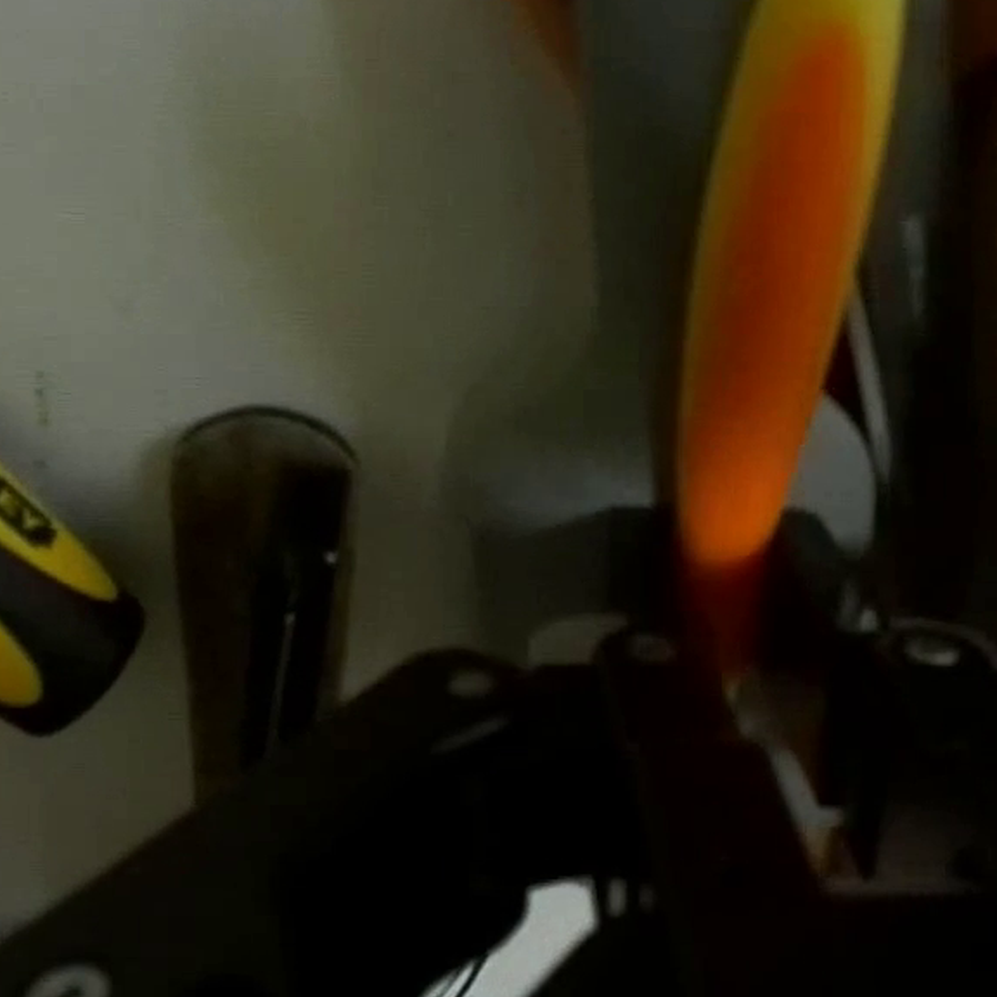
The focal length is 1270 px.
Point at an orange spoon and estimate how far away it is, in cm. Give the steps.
Position in the image: (793, 182)
Endpoints: (697, 238), (856, 272)
Size in the image = √((856 − 697)² + (272 − 238)²) = 163 px
True size ≈ 1.5 cm
Depth = focal length × true size ÷ size in the image = 1270 × 1.5 ÷ 163 = 11.7 cm
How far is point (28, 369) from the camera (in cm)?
17.2
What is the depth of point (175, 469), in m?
0.177
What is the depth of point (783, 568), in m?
0.151
